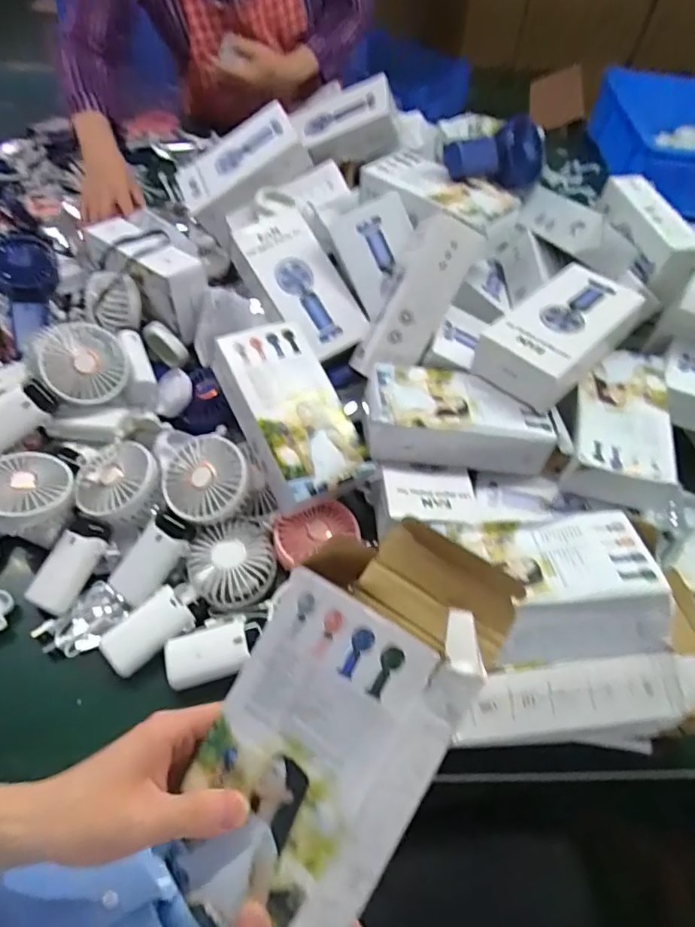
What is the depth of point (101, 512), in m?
0.560
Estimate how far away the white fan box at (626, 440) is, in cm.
63.0
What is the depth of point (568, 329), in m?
0.607
